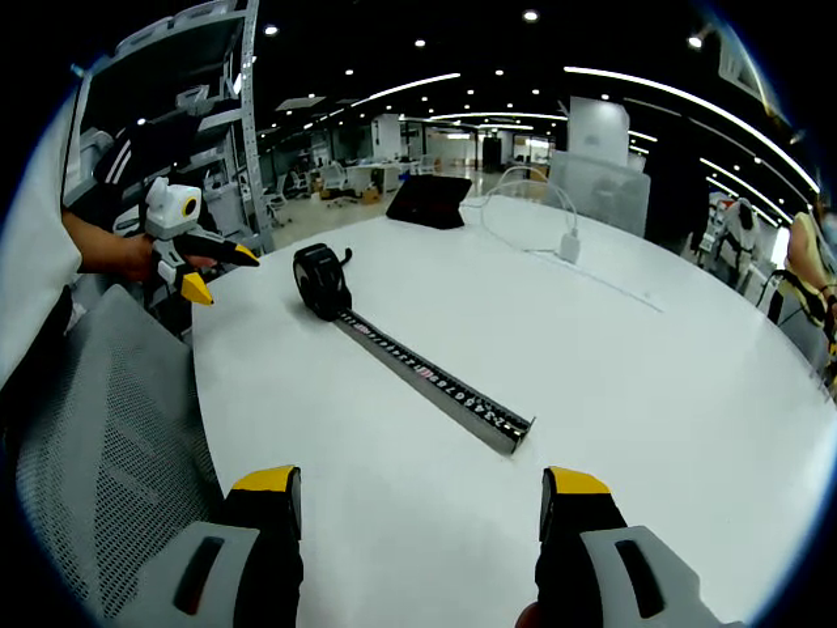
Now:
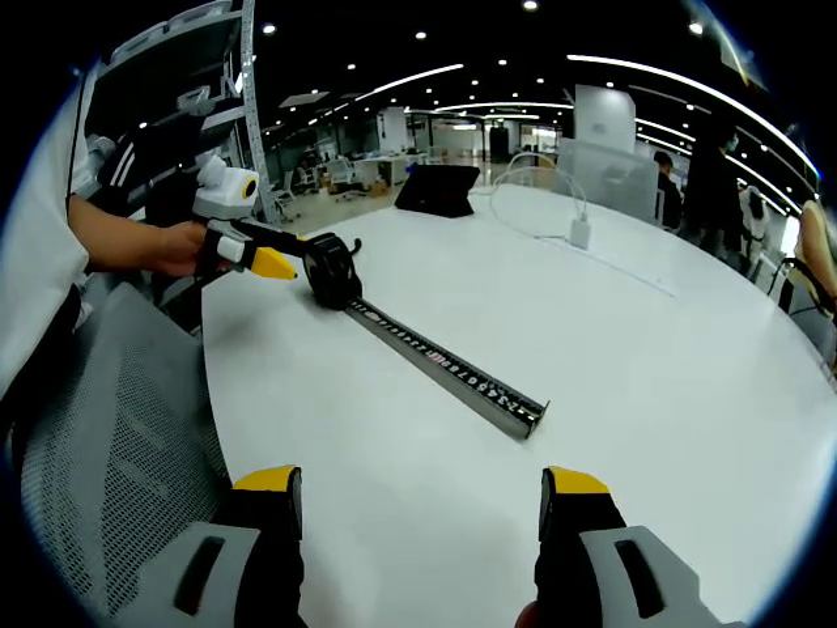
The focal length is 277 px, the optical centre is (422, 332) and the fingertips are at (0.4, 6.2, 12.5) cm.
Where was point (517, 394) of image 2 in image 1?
[503, 410]
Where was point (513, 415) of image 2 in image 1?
[499, 430]
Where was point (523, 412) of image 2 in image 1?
[509, 428]
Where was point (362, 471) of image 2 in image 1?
[353, 480]
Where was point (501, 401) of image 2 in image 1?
[488, 416]
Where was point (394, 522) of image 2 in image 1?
[385, 530]
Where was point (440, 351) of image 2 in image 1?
[428, 365]
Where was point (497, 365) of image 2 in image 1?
[483, 379]
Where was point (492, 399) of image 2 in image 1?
[479, 414]
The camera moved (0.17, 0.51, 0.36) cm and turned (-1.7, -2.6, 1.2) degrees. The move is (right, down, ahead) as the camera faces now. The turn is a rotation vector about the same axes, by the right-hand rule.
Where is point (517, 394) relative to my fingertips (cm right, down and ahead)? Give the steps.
In image 1: (503, 410)
Lens distortion: small
With the camera's turn undone = (503, 410) rotated by (1.7, 2.6, -1.2) degrees = (518, 400)
Shift in y = 400 - 394 = 6 px, too small to triangulate
Depth by eye ≈ 19.7 cm
Right of the camera ≈ 7.1 cm
Down from the camera ≈ 4.7 cm
From the fingertips = (right, down, depth) - fingertips = (7.1, 4.7, 19.7) - (0.4, 6.2, 12.5) = (6.7, -1.5, 7.2) cm
Would the fingertips close on that exact spot? no
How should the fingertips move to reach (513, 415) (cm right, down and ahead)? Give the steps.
In image 1: (499, 430)
Lens distortion: small
With the camera's turn undone = (499, 430) rotated by (1.7, 2.6, -1.2) degrees = (514, 420)
Shift in y = 420 - 415 = 5 px, too small to triangulate
Depth by eye ≈ 18.4 cm
Right of the camera ≈ 6.4 cm
Down from the camera ≈ 5.9 cm
From the fingertips = (right, down, depth) - fingertips = (6.4, 5.9, 18.4) - (0.4, 6.2, 12.5) = (6.0, -0.3, 5.9) cm
Would the fingertips close on that exact spot? no
